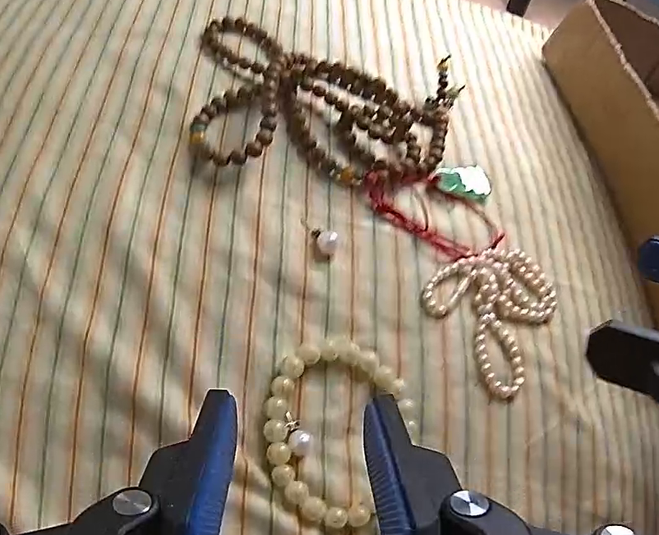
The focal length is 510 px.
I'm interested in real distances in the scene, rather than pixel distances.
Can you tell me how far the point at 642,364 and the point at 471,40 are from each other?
0.801 feet

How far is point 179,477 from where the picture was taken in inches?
3.32

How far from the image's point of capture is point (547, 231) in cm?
23.4

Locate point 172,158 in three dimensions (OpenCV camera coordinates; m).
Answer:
(-0.062, -0.043, 0.190)

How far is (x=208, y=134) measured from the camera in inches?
7.88

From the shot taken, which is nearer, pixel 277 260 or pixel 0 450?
pixel 0 450

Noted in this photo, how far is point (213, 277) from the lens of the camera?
0.173m

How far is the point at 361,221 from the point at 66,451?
139mm

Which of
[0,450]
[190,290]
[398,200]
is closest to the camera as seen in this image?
[0,450]

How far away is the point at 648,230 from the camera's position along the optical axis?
23.8cm

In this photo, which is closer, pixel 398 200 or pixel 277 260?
pixel 277 260

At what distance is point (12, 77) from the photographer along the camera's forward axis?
7.15 inches

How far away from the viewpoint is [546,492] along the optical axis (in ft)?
0.574

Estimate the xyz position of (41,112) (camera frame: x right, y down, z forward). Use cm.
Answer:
(-11.8, -6.5, 17.9)

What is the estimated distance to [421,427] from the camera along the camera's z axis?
17.3 cm

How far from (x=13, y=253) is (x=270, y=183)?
0.336ft

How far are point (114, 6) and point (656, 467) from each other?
1.165 feet
